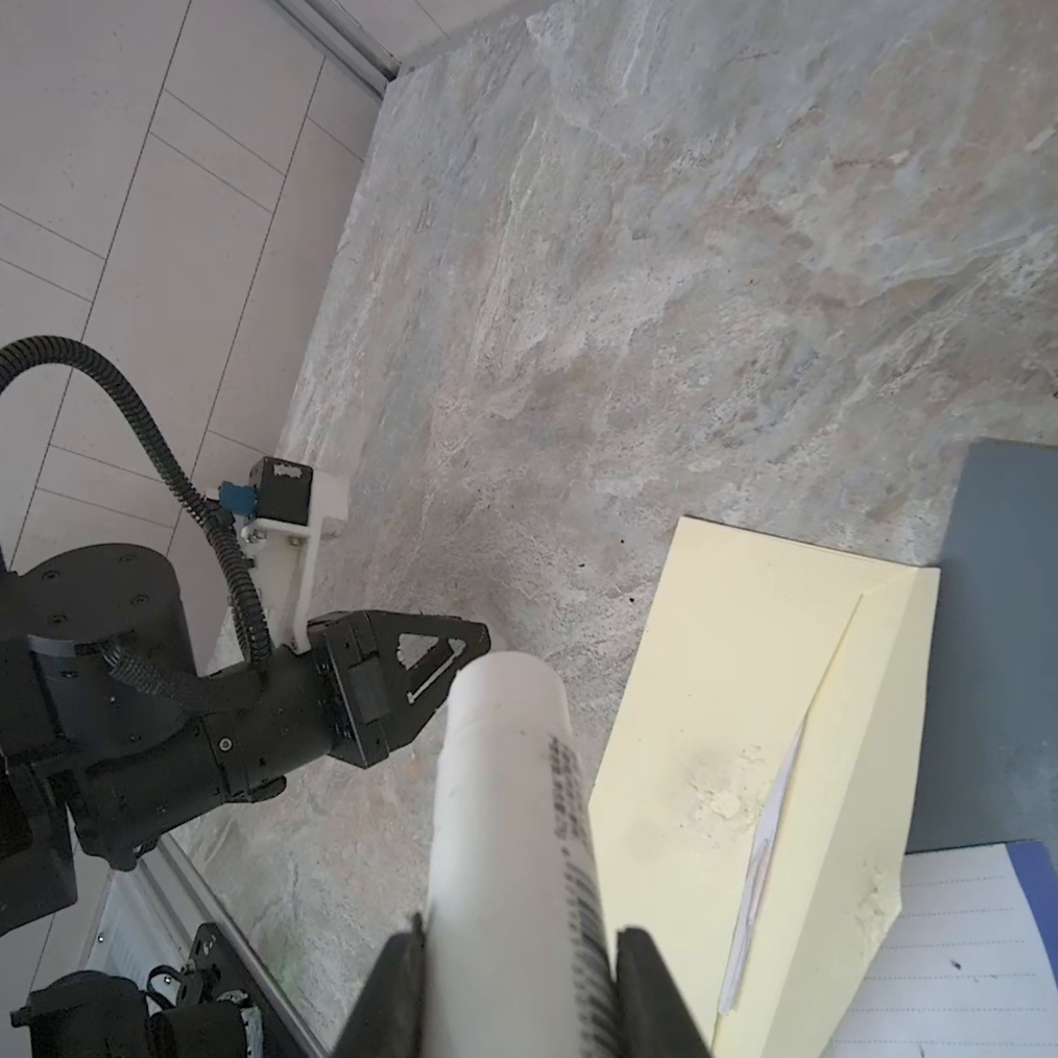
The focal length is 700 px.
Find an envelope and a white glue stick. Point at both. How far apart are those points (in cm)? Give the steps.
Envelope: pixel (791, 631), depth ≈ 30.8 cm
White glue stick: pixel (520, 1039), depth ≈ 7.5 cm
Gap in the image plane ≈ 12.7 cm
Depth gap = 30.8 - 7.5 = 23.3 cm
Distance = sqrt(gap in the image plane^2 + depth gap^2) = sqrt(12.7^2 + 23.3^2) = 26.5 cm
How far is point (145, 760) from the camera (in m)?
0.291
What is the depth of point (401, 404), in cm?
55.5
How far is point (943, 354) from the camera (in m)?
0.292
